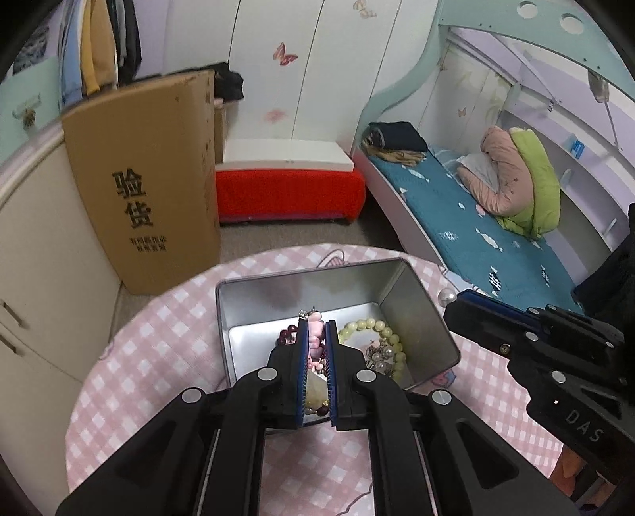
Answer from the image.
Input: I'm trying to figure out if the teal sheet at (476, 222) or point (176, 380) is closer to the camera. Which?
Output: point (176, 380)
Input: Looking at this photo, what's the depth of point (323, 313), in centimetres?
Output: It's about 22 centimetres away.
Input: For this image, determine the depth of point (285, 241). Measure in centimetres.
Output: 127 centimetres.
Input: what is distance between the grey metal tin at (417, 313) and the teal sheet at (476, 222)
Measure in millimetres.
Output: 1107 millimetres
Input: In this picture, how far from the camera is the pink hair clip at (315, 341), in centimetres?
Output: It's 12 centimetres away.
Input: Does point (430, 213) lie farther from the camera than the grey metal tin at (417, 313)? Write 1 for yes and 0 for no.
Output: 1
